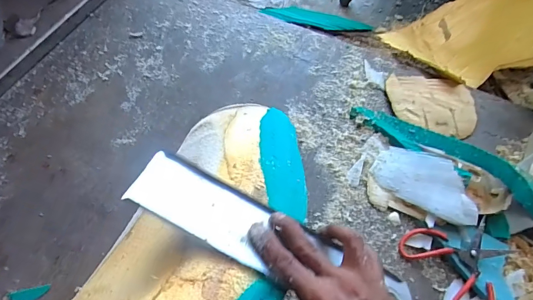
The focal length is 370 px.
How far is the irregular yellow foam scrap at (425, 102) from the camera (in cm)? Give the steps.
Edges: (384, 89), (477, 117)
Actual size ~ 20.4 cm
Size in pixels = sqrt((477 - 384)**2 + (117 - 89)**2) = 97 px
Distance from the camera = focal length * actual size / size in pixels = 370 * 20.4 / 97 = 77.8 cm
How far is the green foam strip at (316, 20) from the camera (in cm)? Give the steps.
Edges: (262, 8), (369, 31)
Actual size ~ 33.1 cm
Size in pixels = sqrt((369 - 262)**2 + (31 - 8)**2) = 109 px
Distance from the camera = focal length * actual size / size in pixels = 370 * 33.1 / 109 = 112.4 cm
